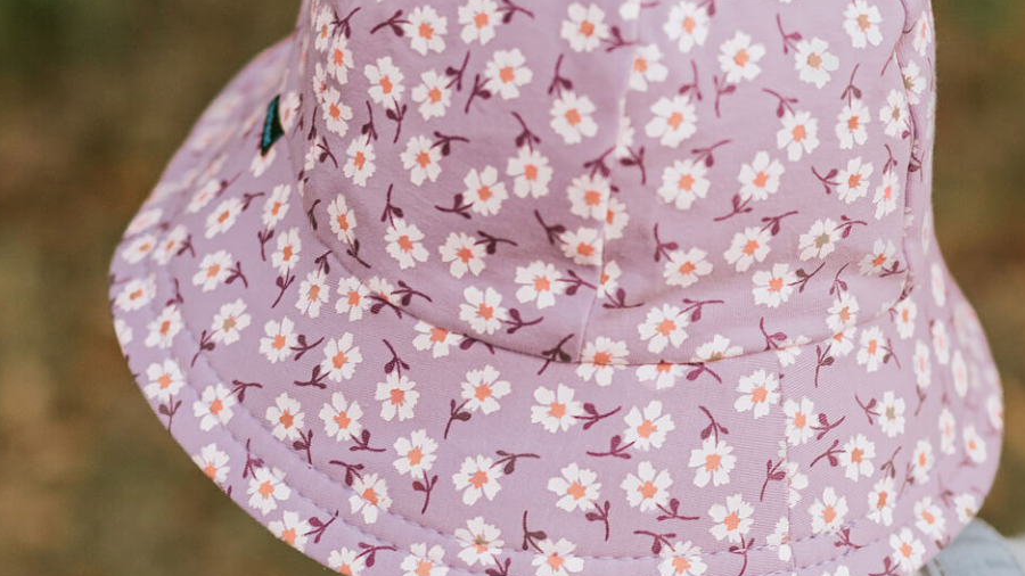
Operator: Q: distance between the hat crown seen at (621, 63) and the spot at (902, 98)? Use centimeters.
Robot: 8.1 centimeters
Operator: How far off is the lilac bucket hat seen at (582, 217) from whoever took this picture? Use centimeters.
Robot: 48.1 centimeters
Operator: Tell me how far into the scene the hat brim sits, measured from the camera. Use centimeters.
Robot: 49.9 centimeters
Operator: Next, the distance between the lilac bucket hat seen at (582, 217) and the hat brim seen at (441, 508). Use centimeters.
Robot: 8.2 centimeters
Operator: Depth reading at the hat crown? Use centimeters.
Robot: 46.7 centimeters
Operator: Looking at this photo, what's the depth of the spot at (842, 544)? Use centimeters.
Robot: 50.7 centimeters
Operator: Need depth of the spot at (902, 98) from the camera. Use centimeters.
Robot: 50.2 centimeters
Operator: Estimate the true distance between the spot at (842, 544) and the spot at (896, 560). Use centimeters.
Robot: 1.6 centimeters
